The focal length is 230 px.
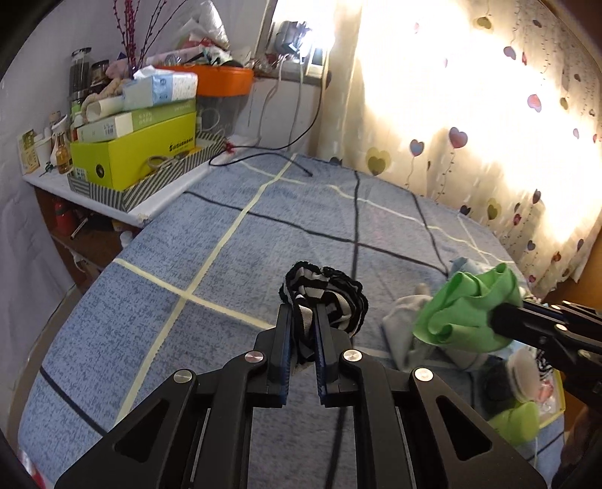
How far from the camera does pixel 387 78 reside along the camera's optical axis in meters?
0.43

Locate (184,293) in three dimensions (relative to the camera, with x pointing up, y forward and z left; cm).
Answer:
(-4.0, 20.3, 11.1)

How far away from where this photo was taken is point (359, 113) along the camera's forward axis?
499mm

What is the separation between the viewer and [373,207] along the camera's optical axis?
42.2cm

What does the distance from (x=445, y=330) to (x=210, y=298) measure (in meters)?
0.20

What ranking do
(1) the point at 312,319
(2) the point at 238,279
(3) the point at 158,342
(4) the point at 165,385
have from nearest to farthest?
1. (4) the point at 165,385
2. (1) the point at 312,319
3. (3) the point at 158,342
4. (2) the point at 238,279

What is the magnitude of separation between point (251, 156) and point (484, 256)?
1.916 ft

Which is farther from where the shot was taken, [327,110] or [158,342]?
[327,110]

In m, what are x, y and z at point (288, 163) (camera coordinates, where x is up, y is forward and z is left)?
(0.197, 0.487, 0.023)

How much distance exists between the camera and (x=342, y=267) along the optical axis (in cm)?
27.9

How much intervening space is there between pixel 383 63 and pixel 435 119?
219mm

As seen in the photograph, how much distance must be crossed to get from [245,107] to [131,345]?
2.248 ft

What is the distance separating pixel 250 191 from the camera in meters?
0.36

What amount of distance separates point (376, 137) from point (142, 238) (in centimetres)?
55.9

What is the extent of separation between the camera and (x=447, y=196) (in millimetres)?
619

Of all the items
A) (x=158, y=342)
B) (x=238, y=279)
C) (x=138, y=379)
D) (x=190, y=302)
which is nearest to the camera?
(x=138, y=379)

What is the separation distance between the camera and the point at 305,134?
0.55 metres

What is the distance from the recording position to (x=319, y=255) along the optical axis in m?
0.28

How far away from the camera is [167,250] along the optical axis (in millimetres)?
237

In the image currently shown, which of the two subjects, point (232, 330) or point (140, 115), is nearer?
point (232, 330)

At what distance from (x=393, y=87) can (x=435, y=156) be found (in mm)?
246

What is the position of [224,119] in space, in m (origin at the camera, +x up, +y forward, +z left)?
(0.373, 0.550, 0.211)

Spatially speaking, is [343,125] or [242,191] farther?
[343,125]
